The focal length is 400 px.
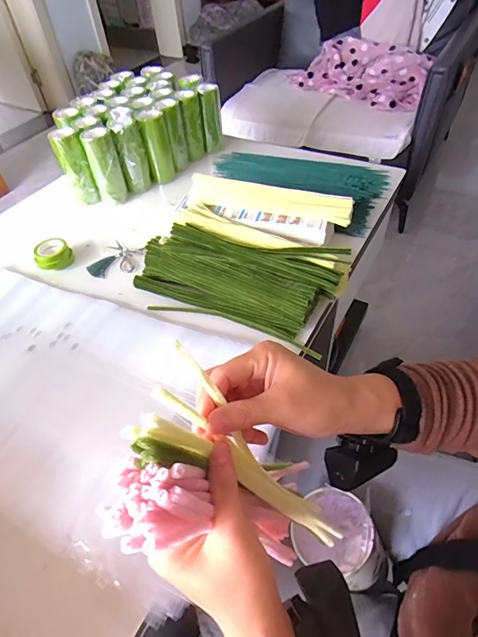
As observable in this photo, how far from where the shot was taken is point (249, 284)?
61.6 centimetres

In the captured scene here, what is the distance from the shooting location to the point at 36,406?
20.93 inches

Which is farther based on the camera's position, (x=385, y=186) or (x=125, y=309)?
(x=385, y=186)

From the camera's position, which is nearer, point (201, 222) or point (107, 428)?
point (107, 428)

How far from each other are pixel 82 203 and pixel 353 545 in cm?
87.6

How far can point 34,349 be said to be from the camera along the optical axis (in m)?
0.601

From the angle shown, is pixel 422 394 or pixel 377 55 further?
pixel 377 55

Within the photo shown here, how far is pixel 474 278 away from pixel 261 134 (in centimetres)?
101.6

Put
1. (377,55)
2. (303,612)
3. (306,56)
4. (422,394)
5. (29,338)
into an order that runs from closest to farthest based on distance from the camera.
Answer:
1. (303,612)
2. (422,394)
3. (29,338)
4. (377,55)
5. (306,56)

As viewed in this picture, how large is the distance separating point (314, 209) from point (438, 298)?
0.980m

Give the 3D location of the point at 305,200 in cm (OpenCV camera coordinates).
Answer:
(11.9, -21.3, 71.0)

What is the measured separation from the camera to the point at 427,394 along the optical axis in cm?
31.4

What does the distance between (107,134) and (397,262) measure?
1.143 metres

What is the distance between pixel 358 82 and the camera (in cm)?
157.6

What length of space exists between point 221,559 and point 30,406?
16.18 inches

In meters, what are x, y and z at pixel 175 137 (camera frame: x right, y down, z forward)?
(-0.152, -0.434, 0.949)

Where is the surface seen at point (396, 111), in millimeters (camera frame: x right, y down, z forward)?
(589, -776, 1477)

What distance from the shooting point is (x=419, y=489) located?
1.728ft

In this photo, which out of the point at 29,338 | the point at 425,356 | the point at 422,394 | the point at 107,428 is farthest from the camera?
the point at 425,356

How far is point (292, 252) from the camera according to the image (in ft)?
2.092

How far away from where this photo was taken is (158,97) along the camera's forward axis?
37.71 inches

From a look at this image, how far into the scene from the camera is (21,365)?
58.0 cm

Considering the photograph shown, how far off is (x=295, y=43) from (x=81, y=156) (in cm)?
167.4
